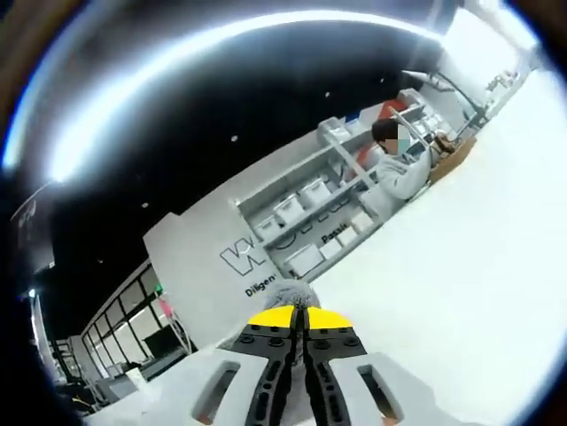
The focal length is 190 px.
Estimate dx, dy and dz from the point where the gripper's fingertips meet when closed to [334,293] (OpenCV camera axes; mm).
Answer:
(87, 121, 306)

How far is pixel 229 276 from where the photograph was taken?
8.110 feet

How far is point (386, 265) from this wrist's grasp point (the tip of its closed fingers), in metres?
0.278

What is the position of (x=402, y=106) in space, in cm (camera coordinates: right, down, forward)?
(269.6, -289.1, 345.2)

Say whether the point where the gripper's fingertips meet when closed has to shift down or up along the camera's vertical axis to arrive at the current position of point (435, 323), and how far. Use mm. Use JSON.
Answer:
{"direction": "down", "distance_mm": 29}

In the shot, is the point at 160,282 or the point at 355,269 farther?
the point at 160,282

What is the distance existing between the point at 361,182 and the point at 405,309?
110.45 inches

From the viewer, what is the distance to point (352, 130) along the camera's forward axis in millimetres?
2489

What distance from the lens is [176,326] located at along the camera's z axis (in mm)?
1960

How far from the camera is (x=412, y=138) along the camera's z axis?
2513 mm

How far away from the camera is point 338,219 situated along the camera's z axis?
2.699m

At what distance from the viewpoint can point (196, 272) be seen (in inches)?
94.82

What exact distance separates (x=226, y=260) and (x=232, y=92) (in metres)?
2.211

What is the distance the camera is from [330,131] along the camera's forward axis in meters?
2.399

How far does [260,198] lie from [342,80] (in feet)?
7.974

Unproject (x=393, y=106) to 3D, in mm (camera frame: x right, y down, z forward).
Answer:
(2388, -2768, 3436)

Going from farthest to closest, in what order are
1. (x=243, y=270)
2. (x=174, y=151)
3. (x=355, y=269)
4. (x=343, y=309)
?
(x=243, y=270), (x=174, y=151), (x=355, y=269), (x=343, y=309)

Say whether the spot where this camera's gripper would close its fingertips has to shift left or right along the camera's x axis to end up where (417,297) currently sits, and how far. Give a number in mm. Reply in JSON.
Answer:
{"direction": "right", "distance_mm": 125}

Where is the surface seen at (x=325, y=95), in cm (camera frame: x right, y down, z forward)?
(51.3, -209.4, 257.2)

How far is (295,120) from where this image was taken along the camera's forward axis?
2737mm

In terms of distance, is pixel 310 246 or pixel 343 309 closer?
pixel 343 309

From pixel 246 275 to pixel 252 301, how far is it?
1.221ft

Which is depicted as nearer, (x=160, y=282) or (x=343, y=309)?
(x=343, y=309)

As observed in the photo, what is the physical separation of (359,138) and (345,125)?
0.297m

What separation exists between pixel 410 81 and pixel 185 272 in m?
6.656

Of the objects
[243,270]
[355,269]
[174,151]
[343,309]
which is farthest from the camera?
[243,270]

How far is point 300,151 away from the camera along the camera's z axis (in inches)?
118.66
